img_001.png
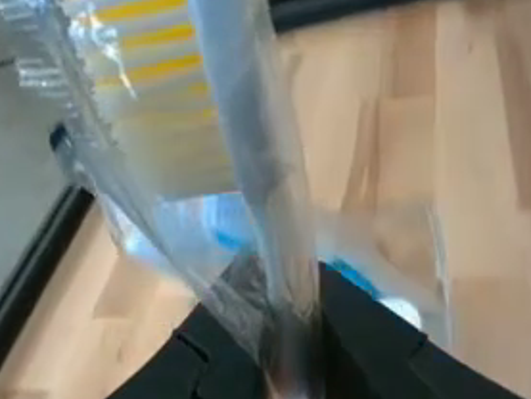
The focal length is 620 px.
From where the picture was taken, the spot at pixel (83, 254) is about 48 cm away.
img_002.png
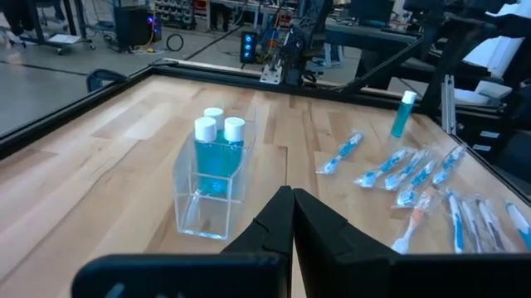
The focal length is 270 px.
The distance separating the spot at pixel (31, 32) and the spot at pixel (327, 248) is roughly 404 cm.
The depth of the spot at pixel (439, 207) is 33 cm.
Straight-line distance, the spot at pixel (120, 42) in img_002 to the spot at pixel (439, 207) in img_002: 358 cm.
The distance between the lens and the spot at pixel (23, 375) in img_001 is 40 cm.
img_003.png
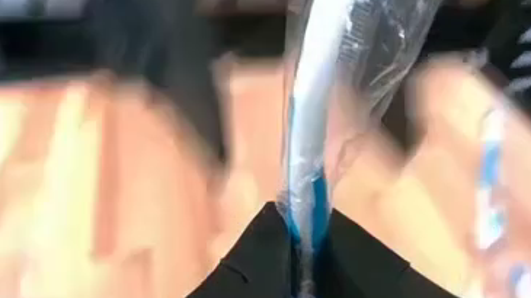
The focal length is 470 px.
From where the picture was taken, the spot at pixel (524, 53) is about 67 cm away.
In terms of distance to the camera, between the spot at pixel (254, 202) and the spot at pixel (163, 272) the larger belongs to the spot at pixel (254, 202).
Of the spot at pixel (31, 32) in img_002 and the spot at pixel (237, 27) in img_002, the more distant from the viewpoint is the spot at pixel (237, 27) in img_002.
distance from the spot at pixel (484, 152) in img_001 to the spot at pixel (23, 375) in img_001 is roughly 33 cm
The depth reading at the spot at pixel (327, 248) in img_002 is 6 cm.
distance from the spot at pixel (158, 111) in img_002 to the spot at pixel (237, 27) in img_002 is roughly 372 cm
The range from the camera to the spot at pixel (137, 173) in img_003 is 41 cm.
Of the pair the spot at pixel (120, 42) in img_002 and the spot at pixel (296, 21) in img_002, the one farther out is the spot at pixel (120, 42) in img_002.
